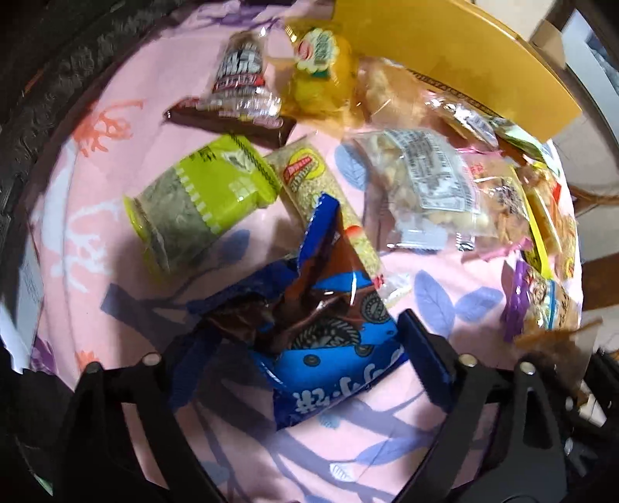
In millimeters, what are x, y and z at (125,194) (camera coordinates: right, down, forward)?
(-147, -41, 146)

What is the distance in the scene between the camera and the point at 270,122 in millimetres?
155

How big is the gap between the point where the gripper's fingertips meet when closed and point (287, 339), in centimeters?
4.5

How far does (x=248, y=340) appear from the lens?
0.281 ft

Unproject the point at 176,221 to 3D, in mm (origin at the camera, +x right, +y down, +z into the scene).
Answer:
(-79, -15, 127)

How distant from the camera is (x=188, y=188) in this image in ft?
0.436

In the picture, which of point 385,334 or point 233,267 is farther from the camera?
point 233,267

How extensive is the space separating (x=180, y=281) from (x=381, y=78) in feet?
0.693

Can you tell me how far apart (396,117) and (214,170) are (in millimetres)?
139

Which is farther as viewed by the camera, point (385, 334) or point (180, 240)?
point (180, 240)

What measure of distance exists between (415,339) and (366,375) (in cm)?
2.5

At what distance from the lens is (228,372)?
12.1 centimetres

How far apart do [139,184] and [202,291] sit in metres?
0.104

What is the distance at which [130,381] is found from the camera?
0.053 meters

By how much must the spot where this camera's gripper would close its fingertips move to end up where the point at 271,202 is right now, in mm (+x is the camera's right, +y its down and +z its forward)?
(-22, -61, 10)

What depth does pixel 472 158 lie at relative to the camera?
152 mm

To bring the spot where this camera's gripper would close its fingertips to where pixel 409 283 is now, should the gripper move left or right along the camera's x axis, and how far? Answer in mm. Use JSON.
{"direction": "right", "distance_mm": 66}

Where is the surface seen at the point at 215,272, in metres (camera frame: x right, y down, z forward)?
(-0.057, 0.016, 0.137)

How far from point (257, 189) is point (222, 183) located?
0.074 feet

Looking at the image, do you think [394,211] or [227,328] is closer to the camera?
[227,328]

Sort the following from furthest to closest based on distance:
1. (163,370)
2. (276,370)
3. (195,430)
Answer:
1. (195,430)
2. (276,370)
3. (163,370)

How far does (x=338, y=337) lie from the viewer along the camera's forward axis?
8.7 centimetres

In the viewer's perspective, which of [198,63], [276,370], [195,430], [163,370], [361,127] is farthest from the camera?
[198,63]

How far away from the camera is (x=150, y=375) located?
58 mm

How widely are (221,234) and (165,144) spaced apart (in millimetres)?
108

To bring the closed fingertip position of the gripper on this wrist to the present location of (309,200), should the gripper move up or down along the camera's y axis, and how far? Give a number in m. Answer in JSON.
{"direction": "up", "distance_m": 0.060}

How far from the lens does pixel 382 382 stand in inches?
4.94
